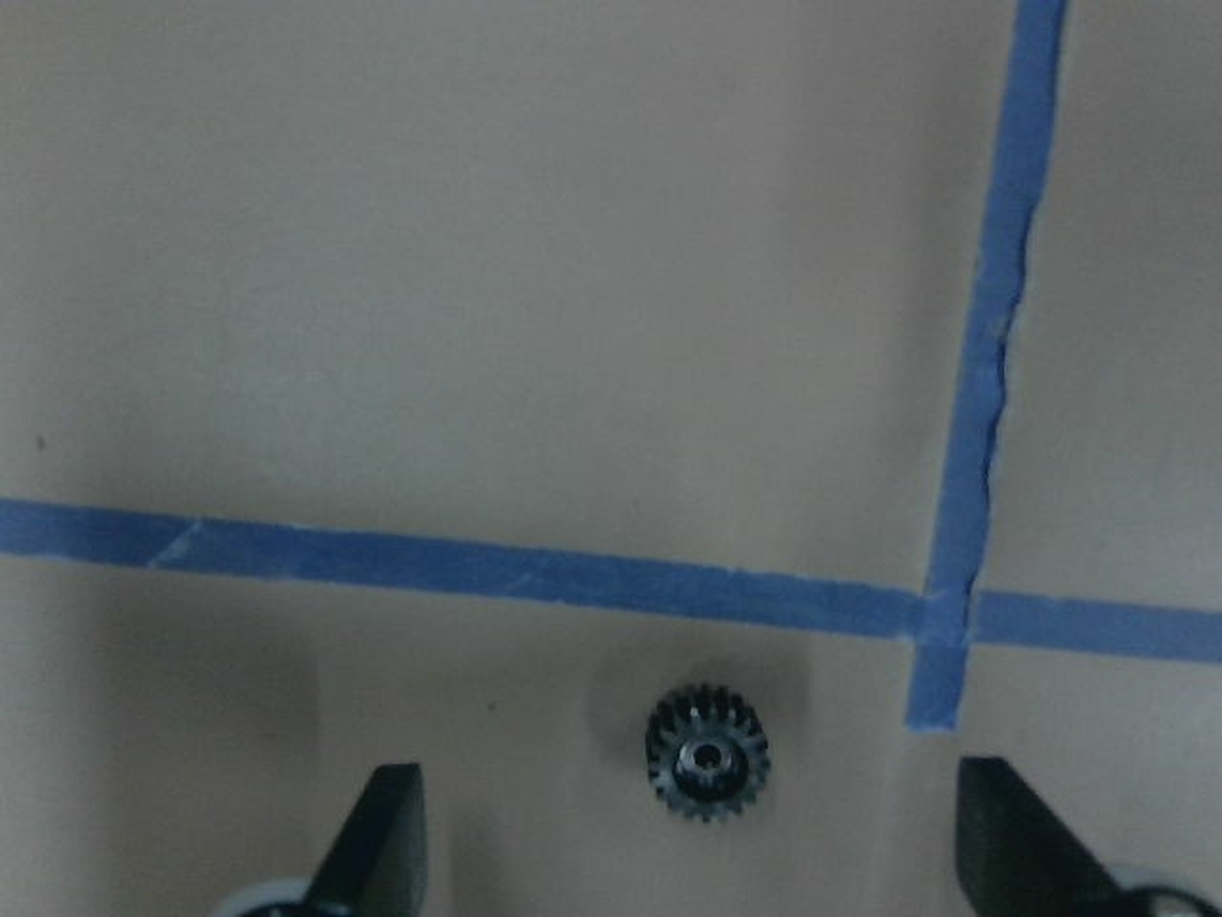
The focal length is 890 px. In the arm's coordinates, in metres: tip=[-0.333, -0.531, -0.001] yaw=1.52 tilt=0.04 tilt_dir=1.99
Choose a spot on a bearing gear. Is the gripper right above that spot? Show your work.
Bearing gear: at (709, 755)
Where the gripper would land: (684, 779)
Offset right in the picture ~ 0.004 m
Offset up in the picture ~ 0.004 m
Picture right, in the arm's axes = (cos(yaw), sin(yaw)) = (cos(1.52), sin(1.52)) = (0.051, 0.999)
Picture up, in the arm's axes = (-sin(yaw), cos(yaw)) = (-0.999, 0.051)
Move = offset right * picture right + offset up * picture up = 0.004 * (0.051, 0.999) + 0.004 * (-0.999, 0.051) = (-0.004, 0.004) m
New position = tip + move = (-0.333, -0.531) + (-0.004, 0.004) = (-0.337, -0.527) m
Length of the move = sqrt((-0.004)**2 + 0.004**2) = 0.006 m
Lined up (within 0.02 m)? 0.006 < 0.02, so yes
